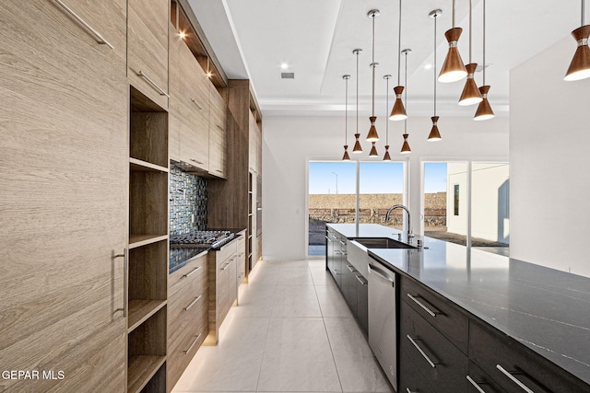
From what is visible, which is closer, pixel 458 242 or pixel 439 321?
pixel 439 321

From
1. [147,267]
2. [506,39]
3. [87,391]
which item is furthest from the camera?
[506,39]

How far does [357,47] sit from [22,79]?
3.35 metres

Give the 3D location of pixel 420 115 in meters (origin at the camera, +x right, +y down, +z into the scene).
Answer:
(2.68, -1.73, 6.12)

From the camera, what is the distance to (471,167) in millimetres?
6332

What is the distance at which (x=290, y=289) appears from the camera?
412 cm

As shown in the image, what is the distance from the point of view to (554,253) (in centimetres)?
354

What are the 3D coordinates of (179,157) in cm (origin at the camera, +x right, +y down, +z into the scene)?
(-91, -31, 227)

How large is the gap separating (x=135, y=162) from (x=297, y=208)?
4891mm

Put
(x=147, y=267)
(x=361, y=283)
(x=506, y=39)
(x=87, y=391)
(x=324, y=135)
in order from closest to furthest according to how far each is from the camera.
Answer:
(x=87, y=391) → (x=147, y=267) → (x=361, y=283) → (x=506, y=39) → (x=324, y=135)

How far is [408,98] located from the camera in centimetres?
582

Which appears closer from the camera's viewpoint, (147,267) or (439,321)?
(439,321)

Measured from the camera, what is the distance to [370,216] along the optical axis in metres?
6.41

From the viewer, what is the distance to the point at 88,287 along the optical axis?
3.40 feet

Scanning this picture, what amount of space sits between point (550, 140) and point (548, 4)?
1.56 meters

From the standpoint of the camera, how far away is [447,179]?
643 centimetres

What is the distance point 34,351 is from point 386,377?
2038 mm

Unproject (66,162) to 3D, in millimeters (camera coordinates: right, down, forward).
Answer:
(-739, -110, 931)

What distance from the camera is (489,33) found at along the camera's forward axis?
138 inches

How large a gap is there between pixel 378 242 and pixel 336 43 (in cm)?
237

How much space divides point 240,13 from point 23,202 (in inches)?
123

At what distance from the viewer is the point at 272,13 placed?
3166 mm

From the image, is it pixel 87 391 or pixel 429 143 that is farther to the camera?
pixel 429 143
